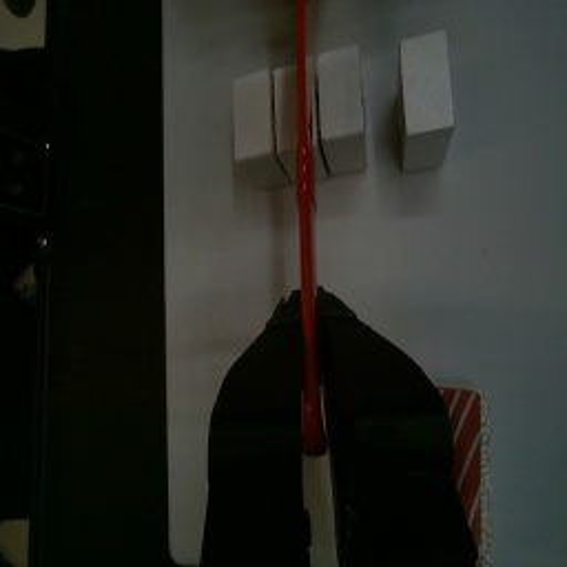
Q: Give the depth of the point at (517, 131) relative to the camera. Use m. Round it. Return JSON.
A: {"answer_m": 0.19}
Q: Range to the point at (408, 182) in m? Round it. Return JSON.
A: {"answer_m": 0.20}
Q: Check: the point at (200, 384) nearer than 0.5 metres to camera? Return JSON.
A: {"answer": true}
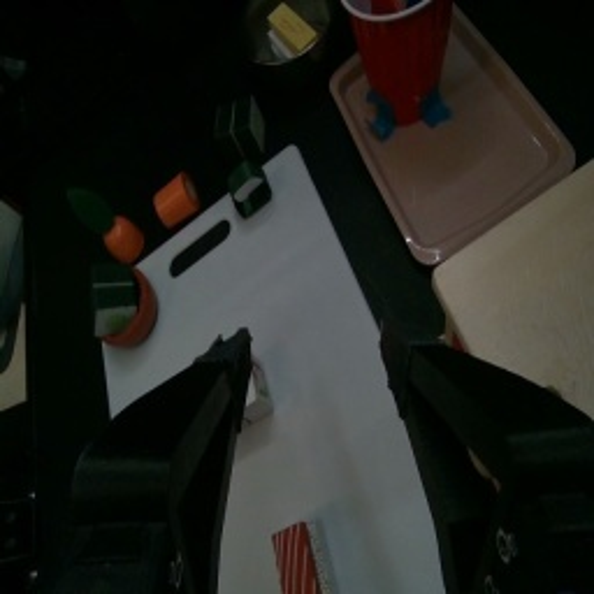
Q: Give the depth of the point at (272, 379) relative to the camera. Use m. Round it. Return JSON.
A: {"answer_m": 0.35}
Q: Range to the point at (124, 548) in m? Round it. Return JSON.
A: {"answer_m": 0.07}
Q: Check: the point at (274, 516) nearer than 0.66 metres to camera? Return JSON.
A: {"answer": true}
